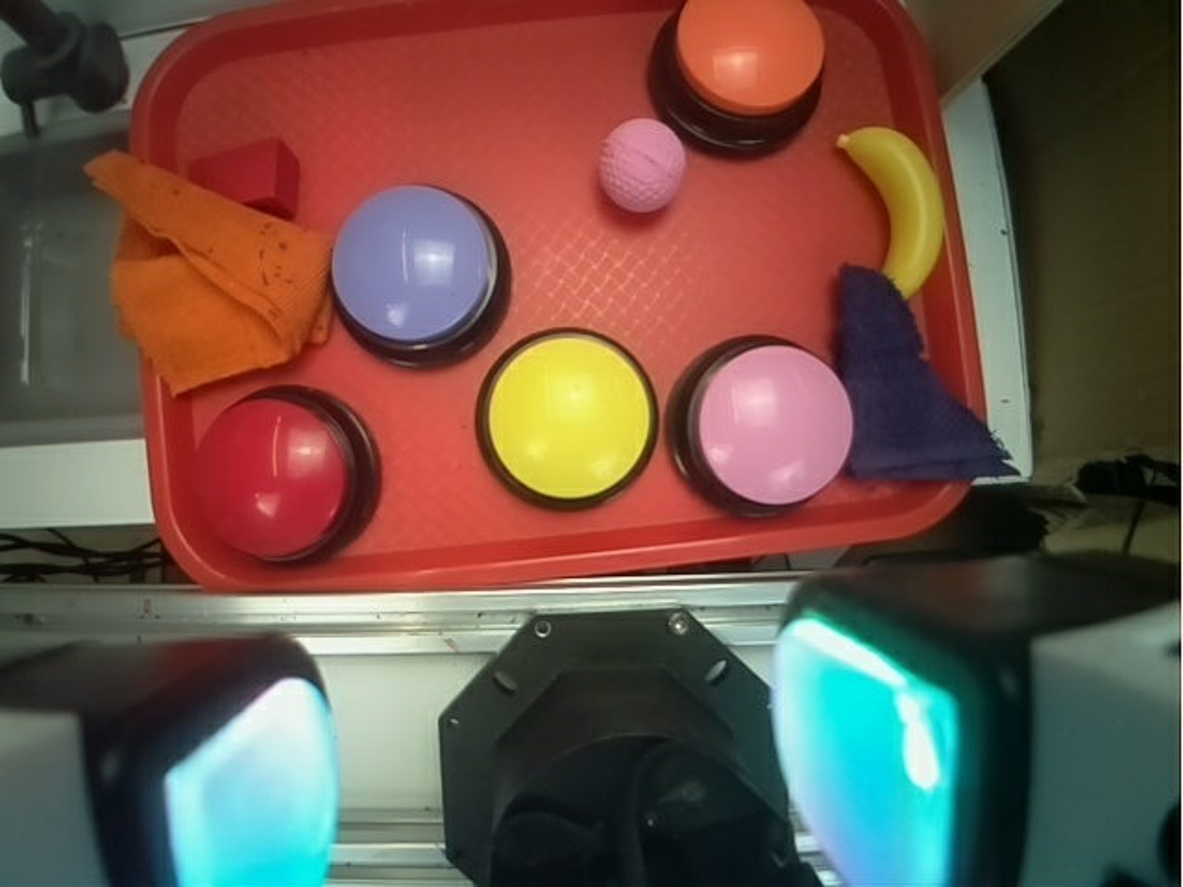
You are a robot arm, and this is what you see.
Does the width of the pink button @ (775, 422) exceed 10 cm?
No.
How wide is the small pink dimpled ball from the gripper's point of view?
4.1 cm.
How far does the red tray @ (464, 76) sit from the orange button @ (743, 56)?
14.1 cm.
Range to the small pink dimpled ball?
27.6 cm.
